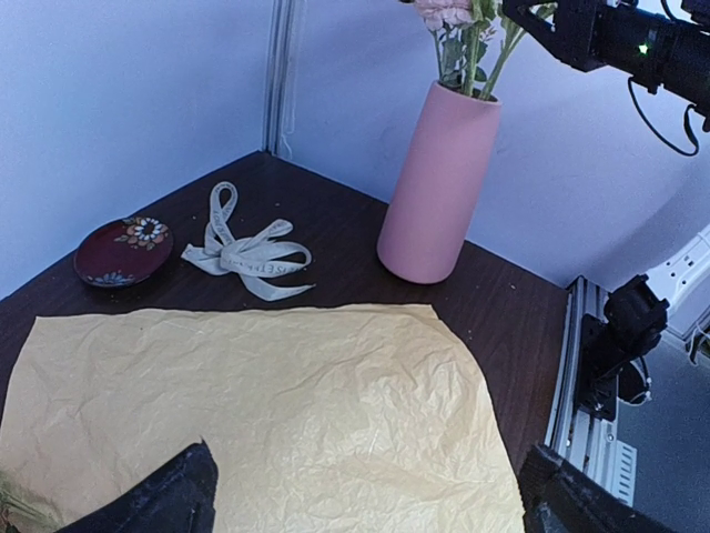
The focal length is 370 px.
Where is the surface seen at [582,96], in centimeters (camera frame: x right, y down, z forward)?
(35.1, -29.2, 48.3)

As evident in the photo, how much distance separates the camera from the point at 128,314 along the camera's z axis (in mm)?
400

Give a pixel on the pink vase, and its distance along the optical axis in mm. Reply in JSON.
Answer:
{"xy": [433, 189], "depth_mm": 442}

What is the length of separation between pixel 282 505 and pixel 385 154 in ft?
2.072

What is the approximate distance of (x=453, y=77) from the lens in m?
0.380

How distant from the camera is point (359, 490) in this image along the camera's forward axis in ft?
1.021

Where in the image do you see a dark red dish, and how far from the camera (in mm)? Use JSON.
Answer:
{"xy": [122, 250], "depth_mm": 473}

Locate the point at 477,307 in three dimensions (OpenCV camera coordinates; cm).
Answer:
(16.5, 4.3, 53.0)

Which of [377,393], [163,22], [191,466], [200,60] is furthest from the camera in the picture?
[200,60]

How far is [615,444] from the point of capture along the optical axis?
1.243 ft

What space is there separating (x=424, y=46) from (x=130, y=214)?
0.588 metres

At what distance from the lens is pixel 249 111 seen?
0.710 meters

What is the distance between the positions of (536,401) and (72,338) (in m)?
0.583

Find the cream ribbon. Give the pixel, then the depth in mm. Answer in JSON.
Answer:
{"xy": [250, 255], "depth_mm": 500}

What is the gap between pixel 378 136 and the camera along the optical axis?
2.298 ft

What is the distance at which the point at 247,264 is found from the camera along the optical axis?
0.464 metres

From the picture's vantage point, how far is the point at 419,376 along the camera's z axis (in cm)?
39.1

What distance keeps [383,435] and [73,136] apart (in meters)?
0.563

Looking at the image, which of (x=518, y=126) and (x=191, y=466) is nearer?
(x=191, y=466)

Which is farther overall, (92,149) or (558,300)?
(558,300)
